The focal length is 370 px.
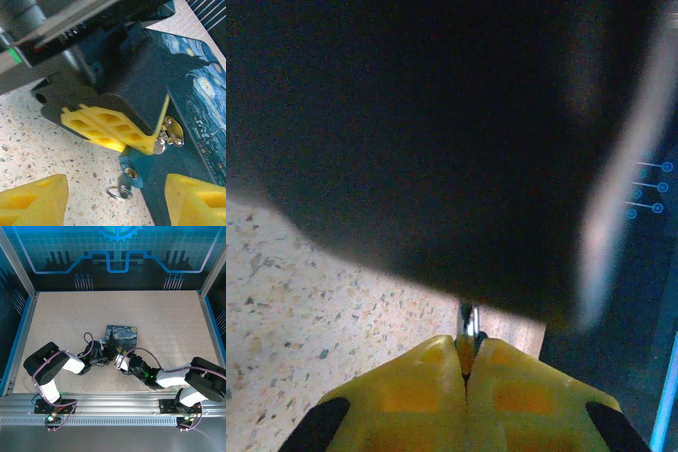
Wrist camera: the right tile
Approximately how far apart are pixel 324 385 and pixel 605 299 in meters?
0.612

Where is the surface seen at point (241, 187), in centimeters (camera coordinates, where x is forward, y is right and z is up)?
(7.9, -4.5, 0.8)

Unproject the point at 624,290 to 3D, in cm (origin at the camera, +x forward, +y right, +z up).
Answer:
(62.8, 30.1, -11.2)

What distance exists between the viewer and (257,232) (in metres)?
0.086

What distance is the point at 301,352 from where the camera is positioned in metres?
0.107

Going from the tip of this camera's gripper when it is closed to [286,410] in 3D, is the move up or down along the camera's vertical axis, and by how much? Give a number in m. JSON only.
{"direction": "down", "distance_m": 0.019}

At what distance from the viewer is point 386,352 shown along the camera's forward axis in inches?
5.93

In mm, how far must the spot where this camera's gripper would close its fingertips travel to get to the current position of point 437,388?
26

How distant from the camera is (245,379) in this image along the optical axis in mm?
91

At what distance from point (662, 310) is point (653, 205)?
0.592 ft

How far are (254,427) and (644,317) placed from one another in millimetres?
648

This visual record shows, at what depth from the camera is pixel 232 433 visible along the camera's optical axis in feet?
0.299

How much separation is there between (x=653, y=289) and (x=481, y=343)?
63.0cm

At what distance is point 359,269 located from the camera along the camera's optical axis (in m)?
0.122

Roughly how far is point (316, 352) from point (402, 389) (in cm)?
5.4

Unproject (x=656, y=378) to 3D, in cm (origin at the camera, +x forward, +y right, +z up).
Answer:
(59.4, 33.8, -25.2)

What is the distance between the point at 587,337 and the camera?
0.642 m

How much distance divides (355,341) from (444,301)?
0.231 feet

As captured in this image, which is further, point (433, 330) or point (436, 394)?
point (433, 330)

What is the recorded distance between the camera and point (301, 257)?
0.325ft

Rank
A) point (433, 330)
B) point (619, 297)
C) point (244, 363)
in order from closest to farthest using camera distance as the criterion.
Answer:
point (244, 363), point (433, 330), point (619, 297)

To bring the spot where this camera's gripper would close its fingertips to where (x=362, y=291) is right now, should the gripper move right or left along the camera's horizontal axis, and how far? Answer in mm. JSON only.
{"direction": "left", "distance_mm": 35}

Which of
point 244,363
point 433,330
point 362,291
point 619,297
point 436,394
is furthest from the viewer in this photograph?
point 619,297

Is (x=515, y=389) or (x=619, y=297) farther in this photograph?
(x=619, y=297)

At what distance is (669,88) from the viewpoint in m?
0.639

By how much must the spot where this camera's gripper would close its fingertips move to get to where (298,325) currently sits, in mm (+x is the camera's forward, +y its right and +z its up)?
(10, -47, 6)

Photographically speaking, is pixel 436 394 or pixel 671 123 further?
pixel 671 123
